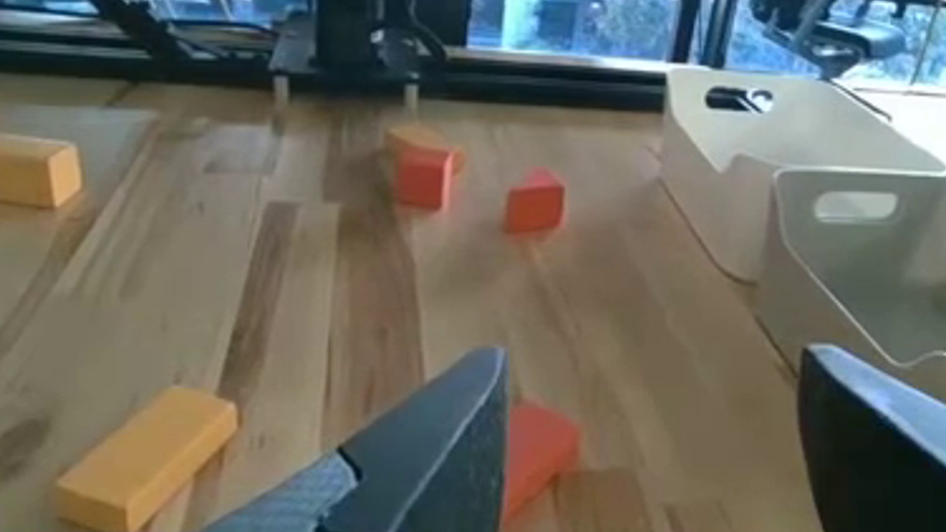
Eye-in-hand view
Q: If you're looking at the orange bar at pixel (145, 457) in the image and want to look at the red block at pixel (528, 445) next, which way do you shift your gaze, right or left?
A: Right.
Q: Does the orange bar at pixel (145, 457) fall inside the left half of the frame?
A: Yes.
